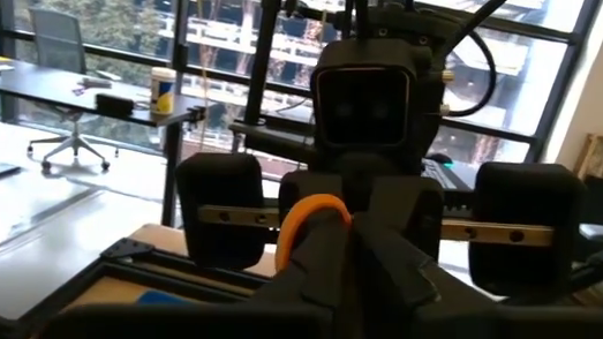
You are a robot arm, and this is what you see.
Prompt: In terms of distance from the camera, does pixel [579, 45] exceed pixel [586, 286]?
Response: yep

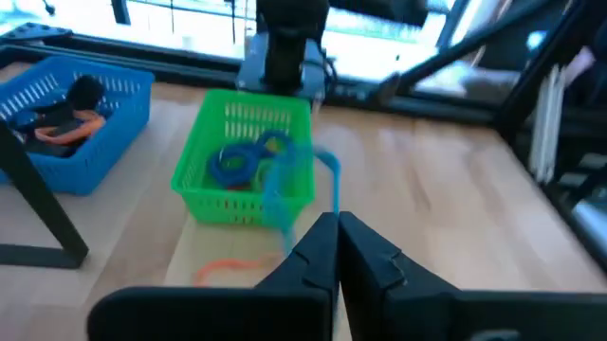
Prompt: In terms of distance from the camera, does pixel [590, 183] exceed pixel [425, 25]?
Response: nope

